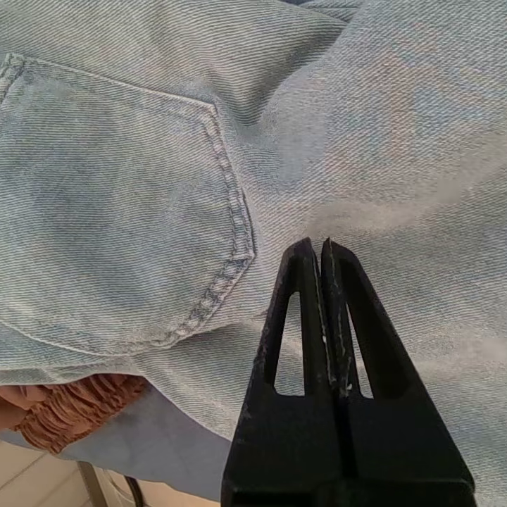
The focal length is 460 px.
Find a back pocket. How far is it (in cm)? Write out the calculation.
Location: (96, 227)
Endpoints: (66, 347), (133, 87)
Span in pixels = sqrt((133 - 66)^2 + (347 - 87)^2) = 268 px
Actual span: about 11.5 cm
Distance from the camera = focal length * actual span / span in pixels = 460 * 11.5 / 268 = 19.7 cm
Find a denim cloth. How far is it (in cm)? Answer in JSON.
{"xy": [121, 141], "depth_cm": 19.6}
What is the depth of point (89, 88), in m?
0.190
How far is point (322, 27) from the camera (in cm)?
16.2
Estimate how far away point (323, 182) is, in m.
0.154
